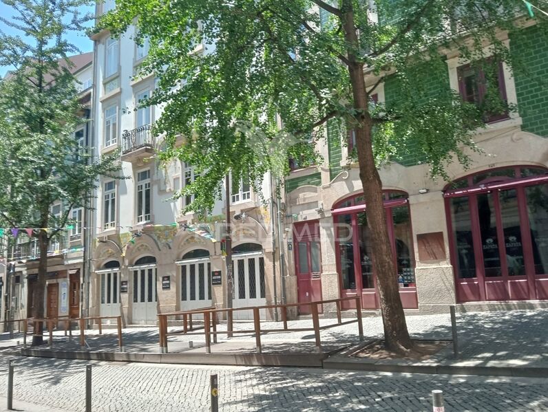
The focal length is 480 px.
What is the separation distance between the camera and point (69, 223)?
18094mm

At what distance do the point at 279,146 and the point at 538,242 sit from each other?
7.07 m

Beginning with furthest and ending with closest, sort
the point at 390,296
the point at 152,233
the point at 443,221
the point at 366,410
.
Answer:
the point at 152,233 > the point at 443,221 > the point at 390,296 > the point at 366,410

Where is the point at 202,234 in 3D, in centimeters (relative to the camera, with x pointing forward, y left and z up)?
(1809, 270, -109)

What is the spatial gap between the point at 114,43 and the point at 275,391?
2215 centimetres

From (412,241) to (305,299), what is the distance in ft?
13.5

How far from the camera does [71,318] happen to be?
14.9 m

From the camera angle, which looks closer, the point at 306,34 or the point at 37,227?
the point at 306,34

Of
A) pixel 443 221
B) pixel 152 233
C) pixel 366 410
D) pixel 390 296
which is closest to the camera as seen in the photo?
pixel 366 410

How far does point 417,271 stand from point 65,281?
18.6 metres

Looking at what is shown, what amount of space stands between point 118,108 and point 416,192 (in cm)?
1583

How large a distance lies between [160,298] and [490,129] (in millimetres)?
13936

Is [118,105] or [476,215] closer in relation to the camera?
[476,215]

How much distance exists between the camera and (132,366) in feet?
36.8

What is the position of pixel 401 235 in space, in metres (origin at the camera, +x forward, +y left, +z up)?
(14.59, -3.85, -0.90)

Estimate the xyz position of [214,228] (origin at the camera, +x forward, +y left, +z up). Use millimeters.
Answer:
(18141, 2243, -856)

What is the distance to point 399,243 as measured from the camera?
577 inches

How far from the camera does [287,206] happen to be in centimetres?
1658

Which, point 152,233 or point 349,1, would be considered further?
point 152,233

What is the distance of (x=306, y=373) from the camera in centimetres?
868

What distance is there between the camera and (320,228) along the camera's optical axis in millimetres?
15898

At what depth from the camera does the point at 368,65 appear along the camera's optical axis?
1033 centimetres

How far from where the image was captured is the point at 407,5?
986 centimetres
